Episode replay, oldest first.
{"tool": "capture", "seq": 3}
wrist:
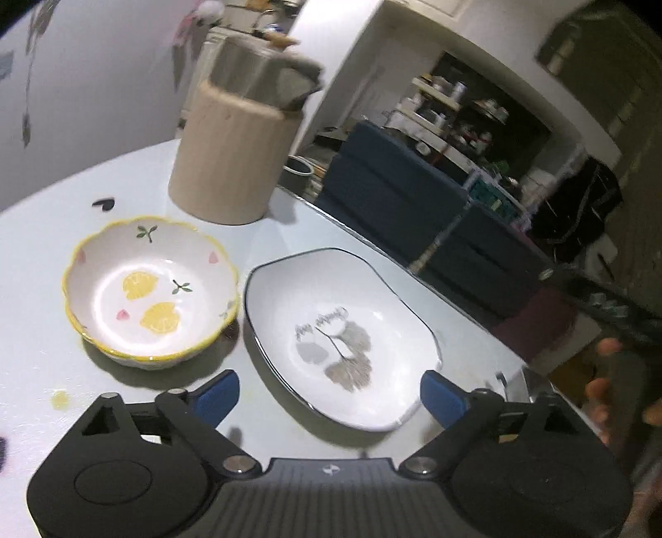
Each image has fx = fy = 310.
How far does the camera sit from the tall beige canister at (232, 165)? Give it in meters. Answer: 0.31 meters
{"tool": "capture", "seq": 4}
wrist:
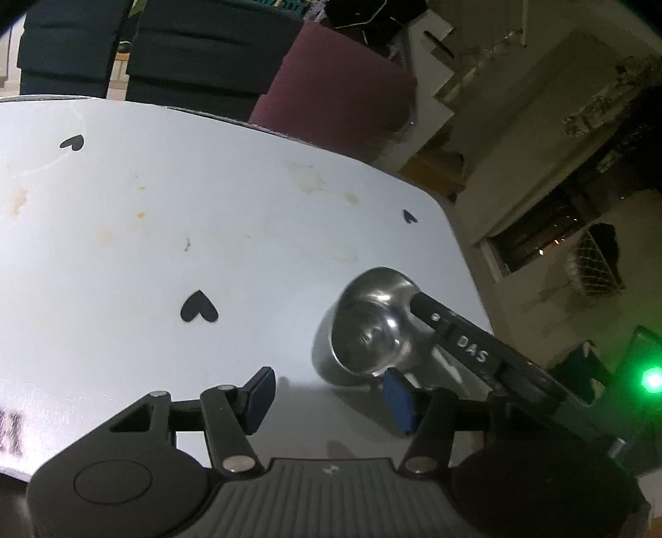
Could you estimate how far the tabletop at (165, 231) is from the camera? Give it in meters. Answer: 0.21 meters
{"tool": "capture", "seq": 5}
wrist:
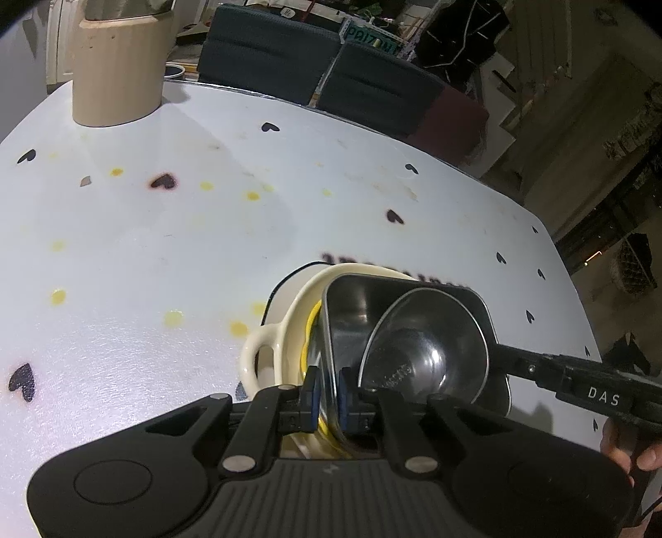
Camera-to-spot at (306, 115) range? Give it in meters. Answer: 0.45 meters
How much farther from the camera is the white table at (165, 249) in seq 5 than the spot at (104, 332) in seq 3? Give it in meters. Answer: 0.03 meters
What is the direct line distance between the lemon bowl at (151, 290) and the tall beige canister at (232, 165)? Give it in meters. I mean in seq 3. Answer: 0.16 meters
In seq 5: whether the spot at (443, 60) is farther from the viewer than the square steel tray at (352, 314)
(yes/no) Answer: yes
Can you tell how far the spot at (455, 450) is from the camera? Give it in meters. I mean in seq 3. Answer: 0.07 meters
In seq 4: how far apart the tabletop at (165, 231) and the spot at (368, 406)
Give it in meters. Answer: 0.20 meters
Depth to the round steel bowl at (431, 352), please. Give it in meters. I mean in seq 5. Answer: 0.21 meters
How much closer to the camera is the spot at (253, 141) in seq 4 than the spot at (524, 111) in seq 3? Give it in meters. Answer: 1.17 meters
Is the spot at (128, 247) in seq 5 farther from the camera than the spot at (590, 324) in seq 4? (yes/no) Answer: no
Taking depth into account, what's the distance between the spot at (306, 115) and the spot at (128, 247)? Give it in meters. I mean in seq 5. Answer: 0.38 meters
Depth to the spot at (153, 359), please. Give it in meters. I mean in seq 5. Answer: 0.20 meters
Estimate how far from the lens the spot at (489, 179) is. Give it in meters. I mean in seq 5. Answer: 2.31 meters
